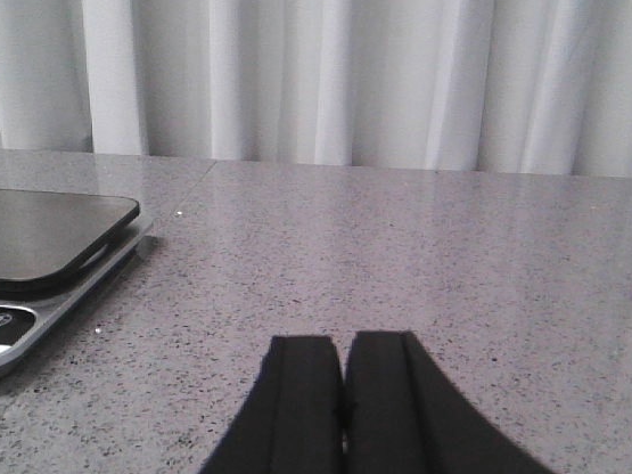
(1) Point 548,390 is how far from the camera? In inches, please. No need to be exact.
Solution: 11in
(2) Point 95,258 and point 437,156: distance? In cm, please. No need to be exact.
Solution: 46cm
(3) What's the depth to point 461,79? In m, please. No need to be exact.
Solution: 0.67m
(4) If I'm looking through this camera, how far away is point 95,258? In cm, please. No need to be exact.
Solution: 36cm
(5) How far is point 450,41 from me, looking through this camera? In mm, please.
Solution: 652mm
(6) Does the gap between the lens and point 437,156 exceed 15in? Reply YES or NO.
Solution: YES
